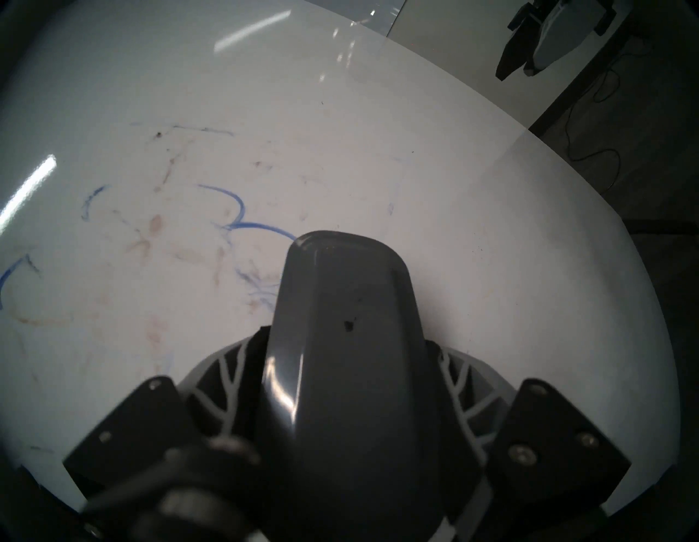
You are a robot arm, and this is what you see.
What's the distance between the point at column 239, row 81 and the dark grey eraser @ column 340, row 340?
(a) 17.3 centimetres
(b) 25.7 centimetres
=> b
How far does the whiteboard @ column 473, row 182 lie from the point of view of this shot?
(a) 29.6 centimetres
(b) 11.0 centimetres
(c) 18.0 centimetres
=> a
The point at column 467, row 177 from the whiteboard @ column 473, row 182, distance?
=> 0.9 centimetres.
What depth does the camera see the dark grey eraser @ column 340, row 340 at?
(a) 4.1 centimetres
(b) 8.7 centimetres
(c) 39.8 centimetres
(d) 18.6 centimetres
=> b
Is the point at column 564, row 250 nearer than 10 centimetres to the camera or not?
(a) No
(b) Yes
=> a
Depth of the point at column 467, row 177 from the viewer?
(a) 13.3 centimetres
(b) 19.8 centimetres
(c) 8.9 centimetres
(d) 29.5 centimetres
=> d
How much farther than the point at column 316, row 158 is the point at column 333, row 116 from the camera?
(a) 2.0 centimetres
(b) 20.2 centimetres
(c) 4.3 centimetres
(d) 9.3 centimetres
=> c
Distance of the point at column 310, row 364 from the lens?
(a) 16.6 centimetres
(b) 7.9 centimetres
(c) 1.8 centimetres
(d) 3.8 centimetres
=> b
